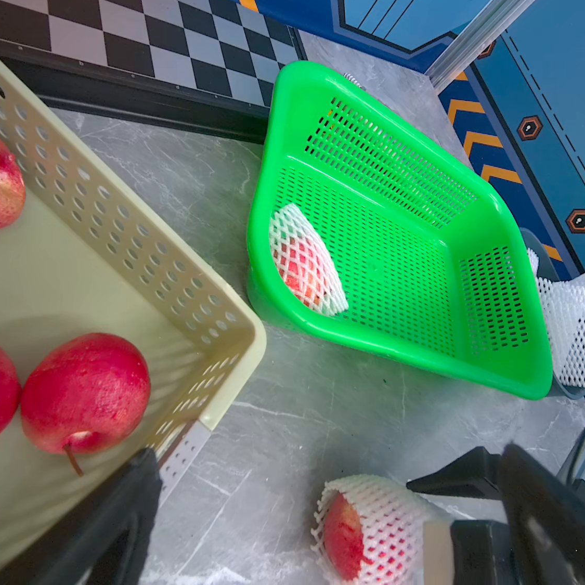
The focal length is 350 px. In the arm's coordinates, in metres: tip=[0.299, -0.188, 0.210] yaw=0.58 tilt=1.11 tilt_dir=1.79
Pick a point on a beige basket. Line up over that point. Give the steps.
Beige basket: pixel (103, 187)
Spot straight below the gripper: (165, 476)
Offset right in the picture ≈ -0.084 m
Offset up in the picture ≈ 0.139 m
Picture right, in the arm's axes = (cos(yaw), sin(yaw)) = (cos(0.58), sin(0.58)) = (0.836, 0.548)
Picture up, in the arm's axes = (-sin(yaw), cos(yaw)) = (-0.548, 0.836)
Move = offset right × picture right + offset up × picture up = -0.084 × (0.836, 0.548) + 0.139 × (-0.548, 0.836) = (-0.146, 0.070) m
New position = tip + move = (0.299, -0.188) + (-0.146, 0.070) = (0.153, -0.118) m
Distance to move = √((-0.146)² + 0.070²) = 0.162 m
Already lined up (within 0.02 m)? 0.162 ≥ 0.02, so no
